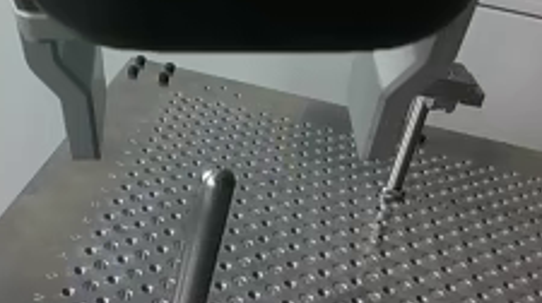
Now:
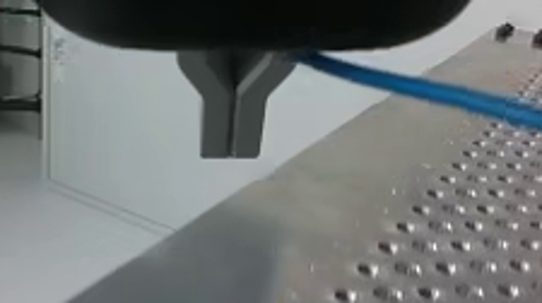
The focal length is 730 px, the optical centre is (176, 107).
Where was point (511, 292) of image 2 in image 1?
out of view
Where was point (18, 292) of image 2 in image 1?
out of view
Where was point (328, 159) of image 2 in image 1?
out of view
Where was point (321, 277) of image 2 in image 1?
out of view
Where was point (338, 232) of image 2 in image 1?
out of view
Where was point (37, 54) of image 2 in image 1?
out of view
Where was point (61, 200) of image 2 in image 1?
out of view
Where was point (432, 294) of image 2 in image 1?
out of view
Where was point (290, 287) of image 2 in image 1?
out of view
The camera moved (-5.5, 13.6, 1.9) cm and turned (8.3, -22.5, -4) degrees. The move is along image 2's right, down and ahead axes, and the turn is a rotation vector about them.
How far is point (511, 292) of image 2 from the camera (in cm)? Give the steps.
Same point in image 1: out of view, so can't triangulate
Depth by eye: about 24.1 cm
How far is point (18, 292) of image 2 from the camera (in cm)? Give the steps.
Same point in image 1: out of view, so can't triangulate
Depth by eye: about 134.1 cm
